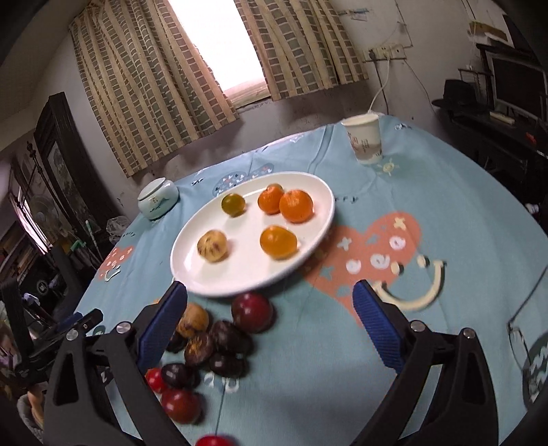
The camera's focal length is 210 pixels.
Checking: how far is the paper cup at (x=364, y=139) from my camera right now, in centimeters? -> 32.0
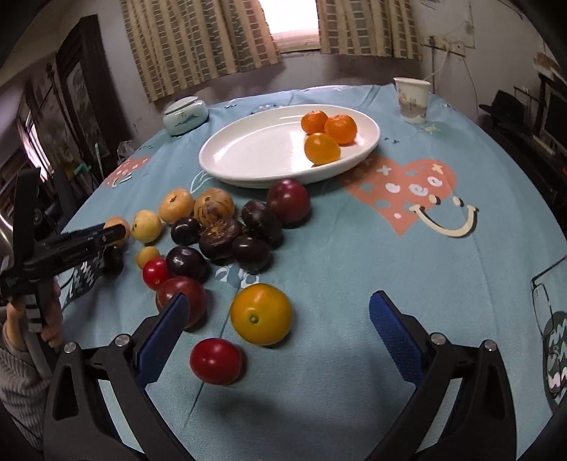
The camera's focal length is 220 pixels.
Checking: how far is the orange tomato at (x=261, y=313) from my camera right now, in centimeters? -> 11.0
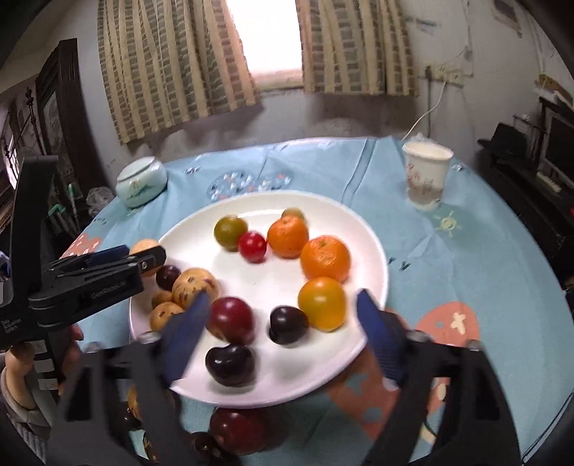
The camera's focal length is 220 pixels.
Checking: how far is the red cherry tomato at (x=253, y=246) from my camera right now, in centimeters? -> 22.5
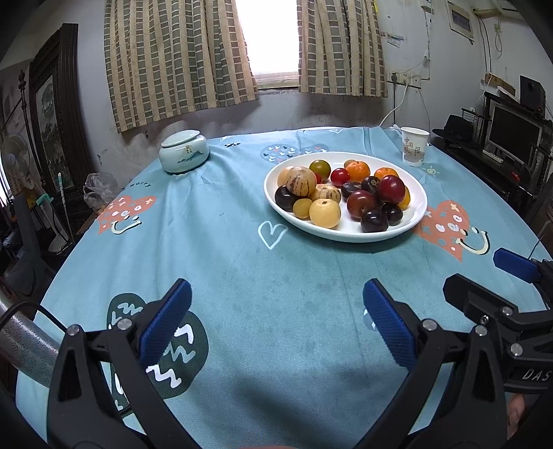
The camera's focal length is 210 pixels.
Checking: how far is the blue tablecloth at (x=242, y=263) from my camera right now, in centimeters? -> 24.3
